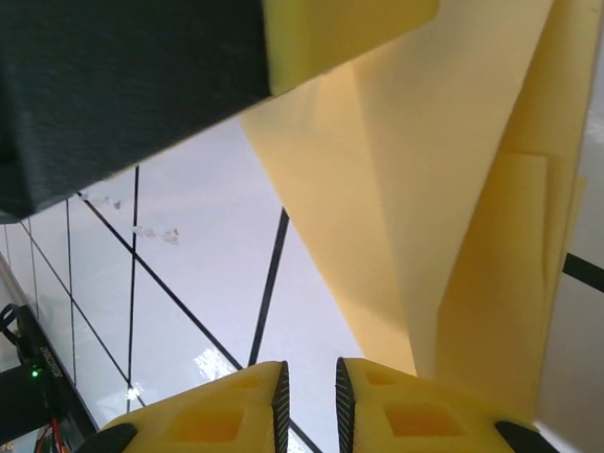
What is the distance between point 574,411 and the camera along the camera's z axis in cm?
8.3

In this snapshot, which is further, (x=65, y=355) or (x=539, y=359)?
(x=65, y=355)

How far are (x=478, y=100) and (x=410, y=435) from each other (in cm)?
6.6

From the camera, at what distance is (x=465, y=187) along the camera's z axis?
0.090 m

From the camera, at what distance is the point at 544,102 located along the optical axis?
0.249 ft

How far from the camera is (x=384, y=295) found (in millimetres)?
110

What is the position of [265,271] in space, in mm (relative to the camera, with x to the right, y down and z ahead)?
(-13, 16, 145)

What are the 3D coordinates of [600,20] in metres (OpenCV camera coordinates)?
(0.050, -0.034, 0.068)

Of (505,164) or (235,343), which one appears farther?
(235,343)

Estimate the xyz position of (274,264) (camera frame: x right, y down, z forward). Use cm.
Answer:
(-0.9, 1.3, 14.0)

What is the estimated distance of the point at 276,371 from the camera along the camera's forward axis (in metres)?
0.081

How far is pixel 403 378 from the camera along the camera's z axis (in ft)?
0.253

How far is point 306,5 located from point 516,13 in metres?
0.051

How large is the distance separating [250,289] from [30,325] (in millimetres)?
394

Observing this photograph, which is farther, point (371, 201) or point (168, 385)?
point (168, 385)

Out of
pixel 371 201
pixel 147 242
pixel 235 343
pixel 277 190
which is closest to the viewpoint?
pixel 371 201

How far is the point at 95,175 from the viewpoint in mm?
52

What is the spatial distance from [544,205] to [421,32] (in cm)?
4.5

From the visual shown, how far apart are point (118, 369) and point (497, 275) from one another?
26.4 cm

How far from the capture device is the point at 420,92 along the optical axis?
9.3cm

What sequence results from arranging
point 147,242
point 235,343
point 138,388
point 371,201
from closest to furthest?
point 371,201, point 235,343, point 147,242, point 138,388

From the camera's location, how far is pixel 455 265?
0.310ft

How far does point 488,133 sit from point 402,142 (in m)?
0.020
